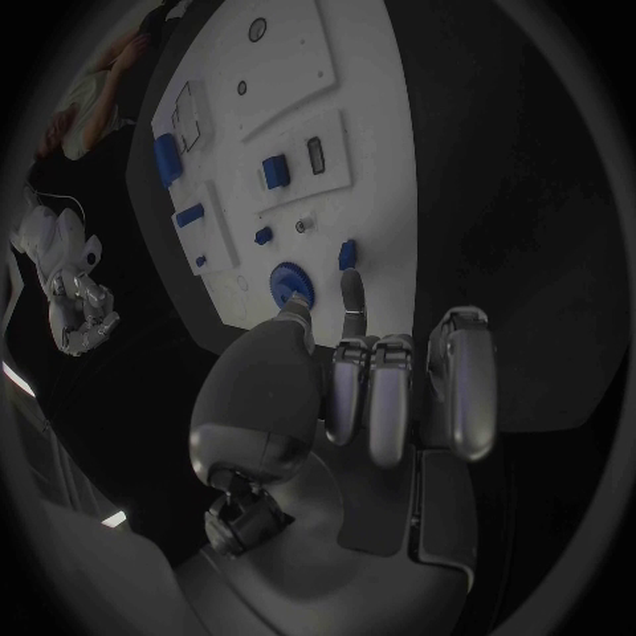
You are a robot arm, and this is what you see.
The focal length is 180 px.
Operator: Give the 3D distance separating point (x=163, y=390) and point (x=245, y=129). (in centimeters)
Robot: Around 160.7 centimeters
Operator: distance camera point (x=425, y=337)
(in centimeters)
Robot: Around 17.5 centimeters
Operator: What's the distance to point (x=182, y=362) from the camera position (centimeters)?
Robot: Around 122.8 centimeters
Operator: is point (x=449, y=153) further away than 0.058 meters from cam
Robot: Yes
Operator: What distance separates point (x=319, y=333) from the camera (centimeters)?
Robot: Around 24.6 centimeters
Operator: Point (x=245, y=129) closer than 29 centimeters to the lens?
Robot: Yes
